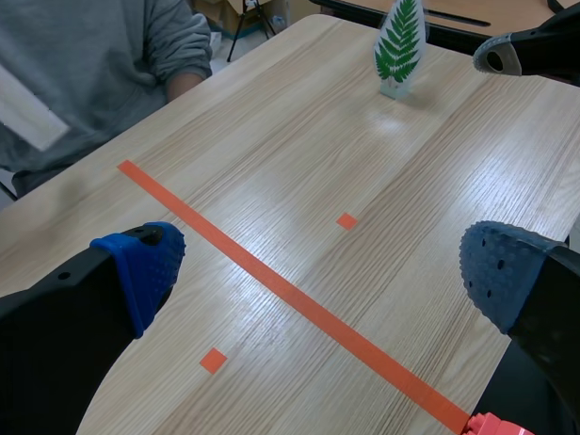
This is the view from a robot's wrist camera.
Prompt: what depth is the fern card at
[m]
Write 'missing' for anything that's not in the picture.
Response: Approximately 0.536 metres.

